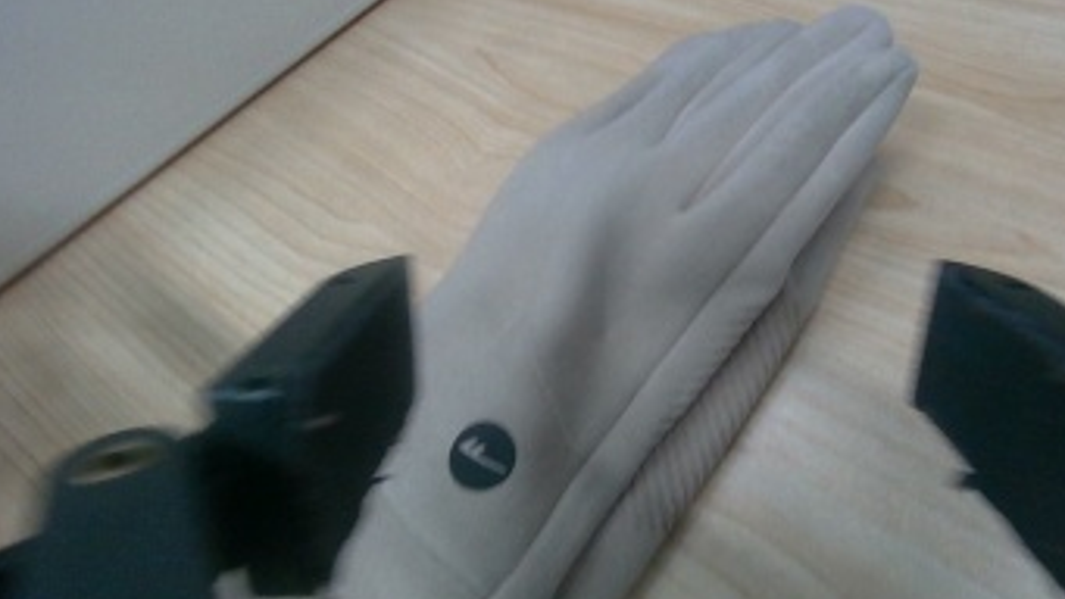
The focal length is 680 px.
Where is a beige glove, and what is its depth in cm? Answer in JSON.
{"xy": [651, 223], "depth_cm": 17.0}
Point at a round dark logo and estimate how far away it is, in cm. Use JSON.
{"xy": [482, 457], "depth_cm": 14.5}
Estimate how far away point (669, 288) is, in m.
0.17
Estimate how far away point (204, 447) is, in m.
0.06
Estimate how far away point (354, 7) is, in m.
0.33
